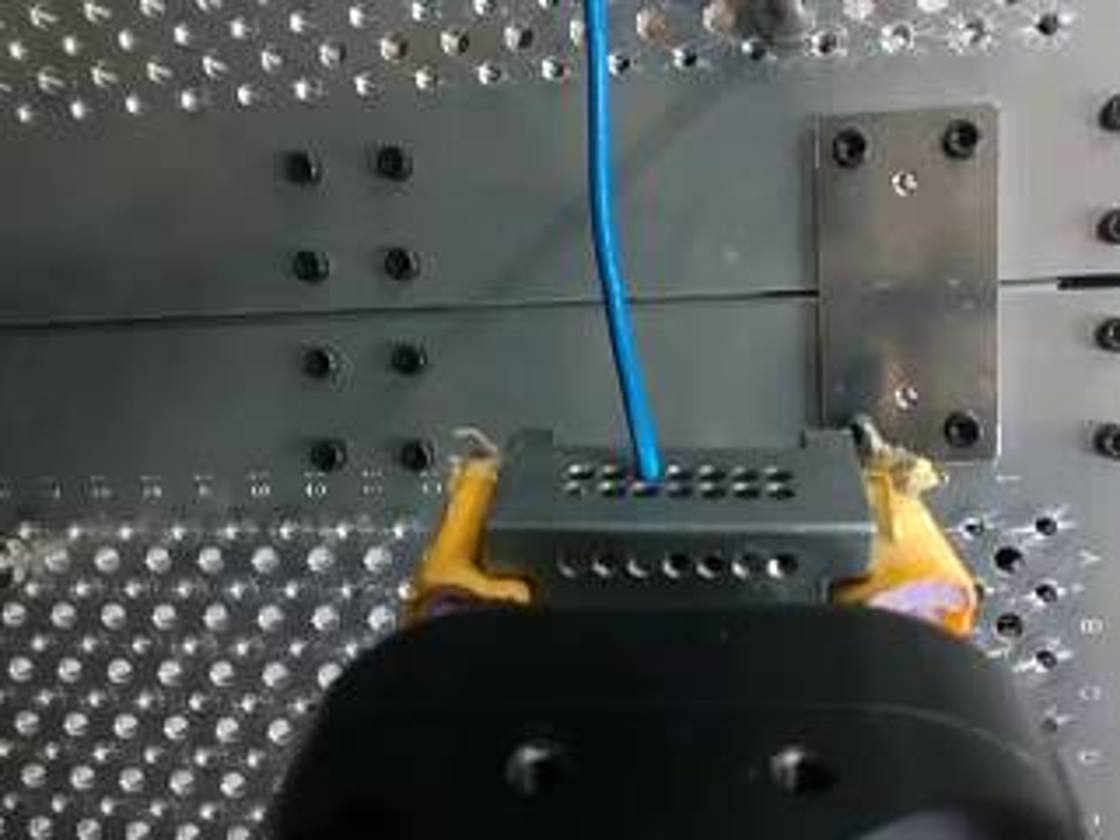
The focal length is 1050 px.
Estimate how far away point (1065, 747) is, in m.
0.332
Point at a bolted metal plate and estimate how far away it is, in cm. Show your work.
Location: (908, 278)
Endpoints: (820, 283), (995, 283)
Size in the image = 995 - 820 = 175 px
Actual size ≈ 5.0 cm
Depth = focal length · actual size / size in the image = 1050 · 5.0 / 175 = 30.0 cm
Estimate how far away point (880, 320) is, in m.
0.312
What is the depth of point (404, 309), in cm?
34.0
